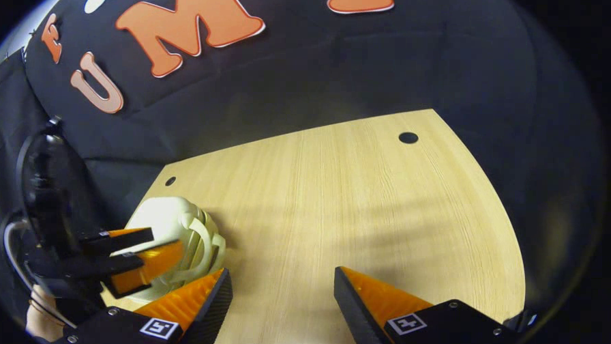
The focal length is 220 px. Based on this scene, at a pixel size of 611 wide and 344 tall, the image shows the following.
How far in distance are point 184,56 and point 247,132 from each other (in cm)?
35.5

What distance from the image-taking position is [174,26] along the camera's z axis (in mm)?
361

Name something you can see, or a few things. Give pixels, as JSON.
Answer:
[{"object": "suitcase", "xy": [179, 232]}]

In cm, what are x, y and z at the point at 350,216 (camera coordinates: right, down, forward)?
(9.4, 10.1, 43.3)

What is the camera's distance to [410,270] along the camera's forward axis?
310 mm

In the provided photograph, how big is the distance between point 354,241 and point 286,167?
1.024 ft

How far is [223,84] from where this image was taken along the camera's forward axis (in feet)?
1.793

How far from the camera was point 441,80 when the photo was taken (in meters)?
0.500

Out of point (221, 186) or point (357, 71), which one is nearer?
point (357, 71)

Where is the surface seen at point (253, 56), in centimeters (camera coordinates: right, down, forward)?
(-12.0, -33.4, 47.7)

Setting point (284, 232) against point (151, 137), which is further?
point (151, 137)

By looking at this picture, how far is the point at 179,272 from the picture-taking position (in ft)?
0.909

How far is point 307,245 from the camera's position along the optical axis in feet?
1.343

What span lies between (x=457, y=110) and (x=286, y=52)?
0.565 m

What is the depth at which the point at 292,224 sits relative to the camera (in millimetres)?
459

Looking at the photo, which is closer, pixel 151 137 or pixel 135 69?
pixel 135 69

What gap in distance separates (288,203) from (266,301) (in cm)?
25.4

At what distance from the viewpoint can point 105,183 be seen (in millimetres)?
797
